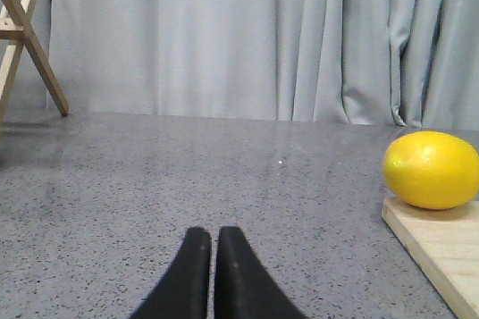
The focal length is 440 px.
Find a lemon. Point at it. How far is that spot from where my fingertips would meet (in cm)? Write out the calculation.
Where the fingertips would meet: pixel (213, 258), depth ≈ 11.6 cm
Lemon: pixel (433, 169), depth ≈ 34.2 cm
Ahead = object depth - fingertip depth = 34.2 - 11.6 = 22.6 cm
Right of the fingertips ≈ 16.9 cm
Down from the fingertips ≈ -0.5 cm
Straight-line distance = √(ahead² + right² + down²) = √(22.6² + 16.9² + (-0.5)²) = 28.2 cm
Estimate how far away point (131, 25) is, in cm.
69.1
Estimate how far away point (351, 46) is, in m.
0.696
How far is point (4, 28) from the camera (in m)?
0.498
